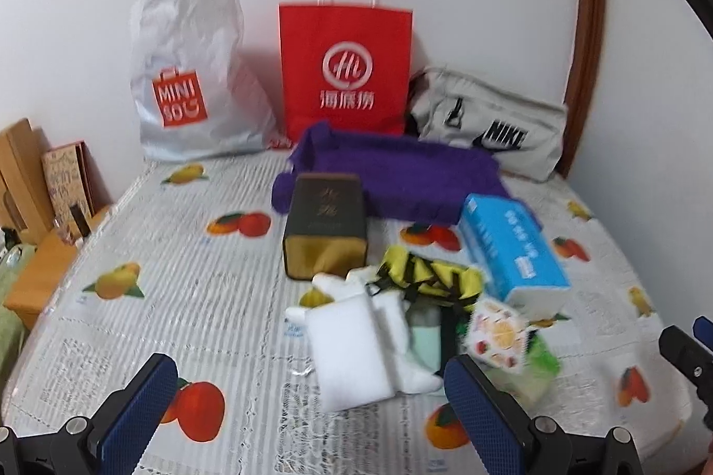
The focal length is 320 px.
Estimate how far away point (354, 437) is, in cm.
21.7
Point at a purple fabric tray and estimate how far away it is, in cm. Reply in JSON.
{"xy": [413, 180], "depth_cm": 48.0}
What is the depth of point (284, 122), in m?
0.590
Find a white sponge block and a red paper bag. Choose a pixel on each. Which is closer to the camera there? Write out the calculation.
White sponge block: pixel (347, 351), depth ≈ 22.1 cm
Red paper bag: pixel (344, 56), depth ≈ 45.7 cm
Depths: 22.1 < 45.7
Answer: white sponge block
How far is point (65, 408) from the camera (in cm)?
21.0
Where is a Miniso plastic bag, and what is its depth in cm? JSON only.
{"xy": [200, 103], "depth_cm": 43.3}
